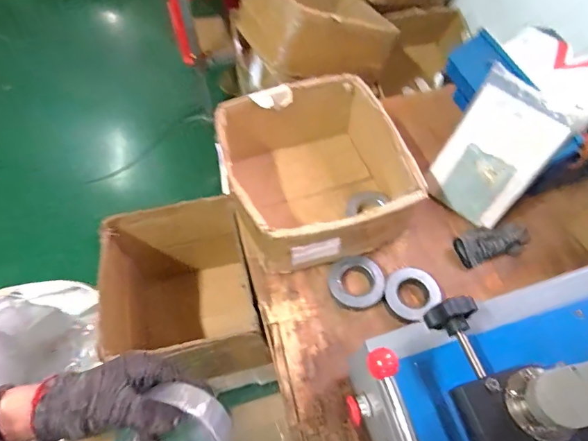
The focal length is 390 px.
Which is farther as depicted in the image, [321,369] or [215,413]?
[321,369]

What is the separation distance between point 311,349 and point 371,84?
2.406ft

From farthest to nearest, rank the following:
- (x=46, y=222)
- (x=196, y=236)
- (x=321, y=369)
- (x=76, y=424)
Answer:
(x=46, y=222) → (x=196, y=236) → (x=321, y=369) → (x=76, y=424)

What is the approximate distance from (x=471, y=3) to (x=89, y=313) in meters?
1.419

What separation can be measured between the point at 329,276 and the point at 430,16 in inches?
35.27

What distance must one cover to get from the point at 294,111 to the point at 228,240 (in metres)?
0.375

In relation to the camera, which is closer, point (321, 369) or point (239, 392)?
point (321, 369)

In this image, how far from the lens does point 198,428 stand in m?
0.345

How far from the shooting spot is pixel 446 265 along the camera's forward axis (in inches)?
31.35

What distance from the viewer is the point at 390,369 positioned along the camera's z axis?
15.83 inches

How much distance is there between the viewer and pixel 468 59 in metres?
0.900

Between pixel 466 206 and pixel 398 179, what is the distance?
15.3 cm

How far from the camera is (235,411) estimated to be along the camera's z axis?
1203 mm

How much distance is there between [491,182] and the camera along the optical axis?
80.2cm

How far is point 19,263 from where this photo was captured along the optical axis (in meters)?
1.542

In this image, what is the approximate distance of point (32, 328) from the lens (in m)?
0.938

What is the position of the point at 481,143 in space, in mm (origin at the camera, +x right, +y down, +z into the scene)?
(377, -156, 793)

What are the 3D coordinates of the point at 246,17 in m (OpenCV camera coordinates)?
(-0.144, -0.612, 1.188)

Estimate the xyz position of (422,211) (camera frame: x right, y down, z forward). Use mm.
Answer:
(283, -21, 869)

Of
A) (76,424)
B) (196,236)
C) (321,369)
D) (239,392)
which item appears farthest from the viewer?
(239,392)

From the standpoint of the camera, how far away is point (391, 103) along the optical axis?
3.380 feet

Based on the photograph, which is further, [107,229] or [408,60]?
[408,60]

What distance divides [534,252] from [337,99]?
51.2cm
